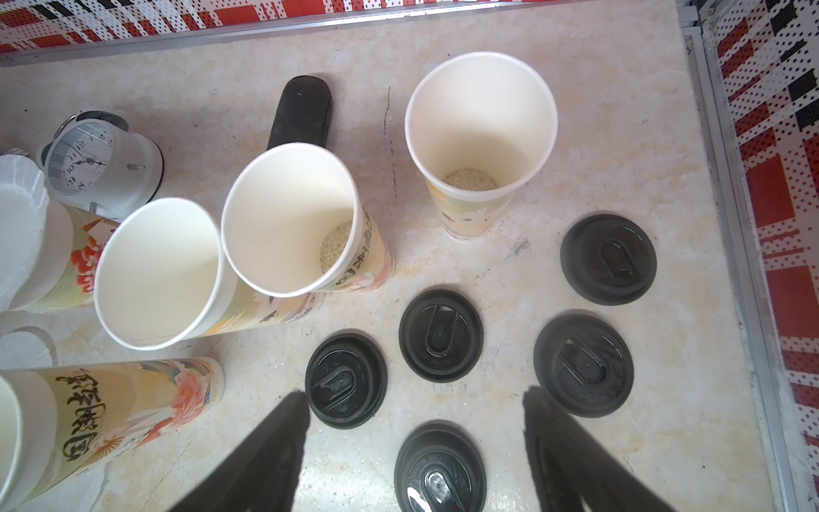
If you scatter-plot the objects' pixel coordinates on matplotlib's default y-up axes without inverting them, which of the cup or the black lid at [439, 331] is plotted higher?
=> the black lid
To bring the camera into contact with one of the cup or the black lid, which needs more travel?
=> the black lid
